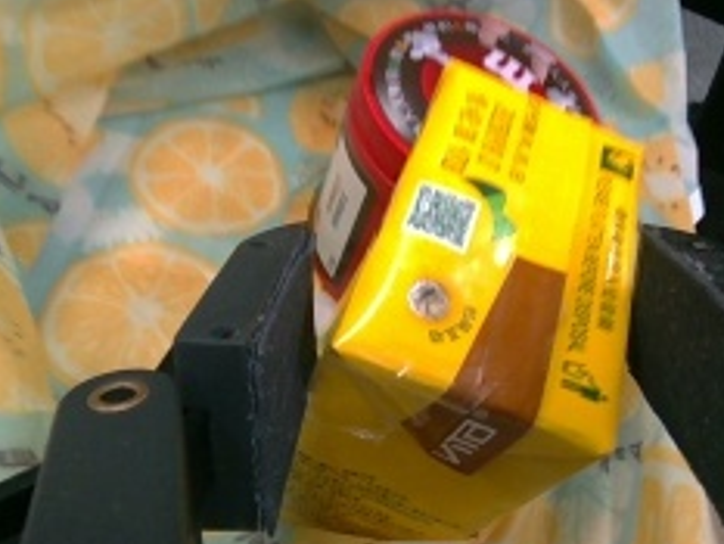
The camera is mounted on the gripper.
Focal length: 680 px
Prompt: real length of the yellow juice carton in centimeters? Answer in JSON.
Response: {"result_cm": 8.3}

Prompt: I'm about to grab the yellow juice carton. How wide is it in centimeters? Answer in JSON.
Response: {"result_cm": 4.1}

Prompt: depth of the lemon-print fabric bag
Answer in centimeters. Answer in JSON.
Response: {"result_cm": 17.9}

